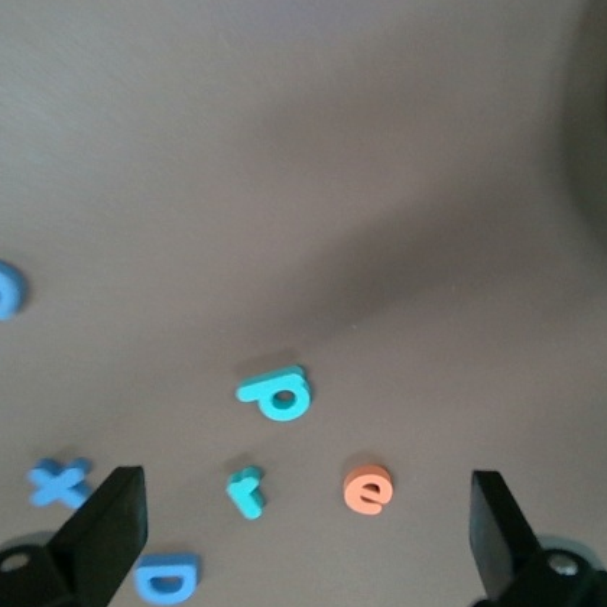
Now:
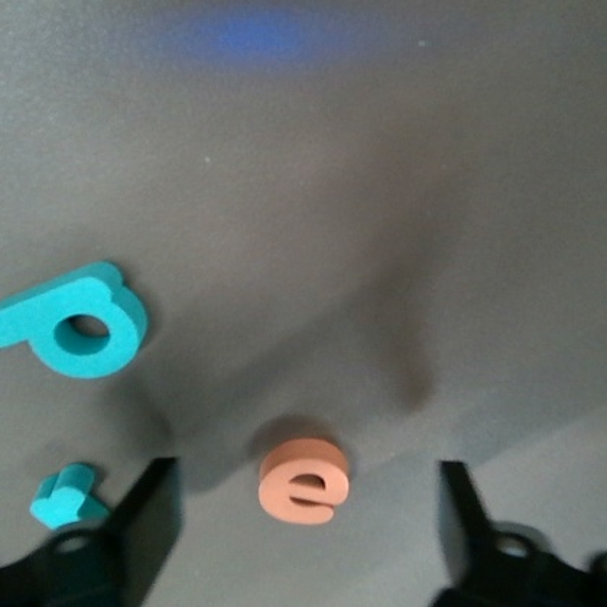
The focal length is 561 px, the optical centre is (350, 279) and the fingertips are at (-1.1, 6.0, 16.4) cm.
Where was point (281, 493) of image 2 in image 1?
[356, 494]
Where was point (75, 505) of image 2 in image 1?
[250, 488]
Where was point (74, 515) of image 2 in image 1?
[247, 494]
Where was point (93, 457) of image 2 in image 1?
[261, 464]
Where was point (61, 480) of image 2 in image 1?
[244, 474]
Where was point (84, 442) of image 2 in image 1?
[260, 455]
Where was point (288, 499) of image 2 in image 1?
[359, 497]
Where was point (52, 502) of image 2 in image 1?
[239, 485]
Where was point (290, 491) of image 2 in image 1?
[361, 492]
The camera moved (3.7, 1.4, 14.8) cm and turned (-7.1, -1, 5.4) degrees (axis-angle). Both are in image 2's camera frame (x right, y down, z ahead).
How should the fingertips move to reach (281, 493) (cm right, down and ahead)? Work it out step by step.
In image 1: (356, 494)
Lens distortion: small
With the camera's turn undone = (356, 494) rotated by (7.1, 1, -5.4) degrees = (382, 416)
Shift in x = 382 − 281 = 101 px
Pixels from centre = 382 − 350 = 32 px
Depth = (focal length × move right − pixels from centre × move ahead) / shift = (561 × 3.7 − 32 × 14.8) / 101 = (2075.7 − 473.6) / 101 = 1602.1 / 101 = 15.9 cm
Right of the camera = (x − centre x) × depth / focal length = (281 − 350) × 15.9 / 561 = -2.0 cm
Down from the camera = (y − centre y) × depth / focal length = (493 − 279) × 15.9 / 561 = 6.1 cm
From the fingertips = (right, down, depth) − fingertips = (-2.0, 6.1, 15.9) − (-1.1, 6.0, 16.4) = (-0.9, 0.1, -0.5) cm
Is that point where the fingertips would close? yes
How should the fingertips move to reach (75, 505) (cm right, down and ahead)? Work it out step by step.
In image 1: (250, 488)
Lens distortion: small
With the camera's turn undone = (250, 488) rotated by (7.1, 1, -5.4) degrees = (280, 419)
Shift in x = 280 − 75 = 205 px
Pixels from centre = 280 − 350 = -70 px
Depth = (focal length × move right − pixels from centre × move ahead) / shift = (561 × 3.7 − (-70) × 14.8) / 205 = (2075.7 − (-1036)) / 205 = 3111.7 / 205 = 15.2 cm
Right of the camera = (x − centre x) × depth / focal length = (75 − 350) × 15.2 / 561 = -7.5 cm
Down from the camera = (y − centre y) × depth / focal length = (505 − 279) × 15.2 / 561 = 6.1 cm
From the fingertips = (right, down, depth) − fingertips = (-7.5, 6.1, 15.2) − (-1.1, 6.0, 16.4) = (-6.4, 0.1, -1.2) cm
Is that point where the fingertips would close? no
